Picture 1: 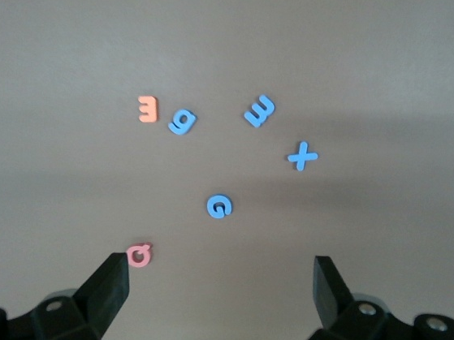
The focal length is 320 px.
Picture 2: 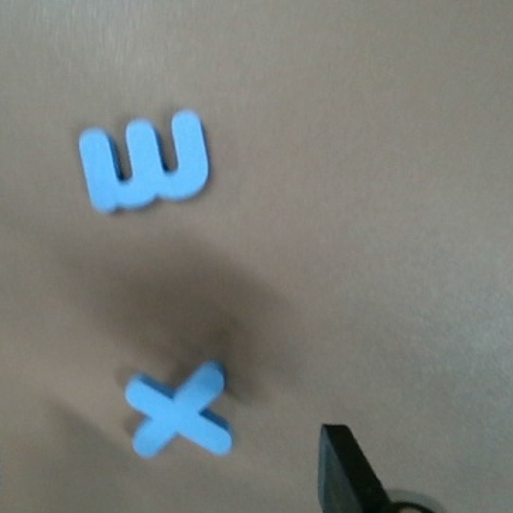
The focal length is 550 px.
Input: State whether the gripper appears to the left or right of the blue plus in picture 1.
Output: Left
